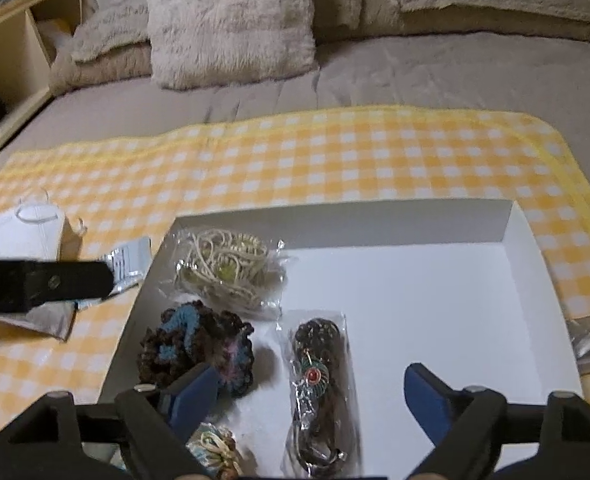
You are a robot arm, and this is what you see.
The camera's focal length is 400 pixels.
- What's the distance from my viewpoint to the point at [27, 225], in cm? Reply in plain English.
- The range from the camera to the point at [27, 225] is 41.5 cm.
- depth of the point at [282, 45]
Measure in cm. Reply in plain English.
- The point at [282, 45] has a depth from the camera of 65.9 cm.
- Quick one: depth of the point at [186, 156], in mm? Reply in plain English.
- The point at [186, 156] is at a depth of 540 mm.
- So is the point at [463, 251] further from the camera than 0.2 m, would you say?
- Yes
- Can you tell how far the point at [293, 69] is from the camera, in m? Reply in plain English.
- The camera sees the point at [293, 69] at a depth of 0.679 m.
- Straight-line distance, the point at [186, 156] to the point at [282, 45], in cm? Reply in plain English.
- The point at [186, 156] and the point at [282, 45] are 28.7 cm apart.
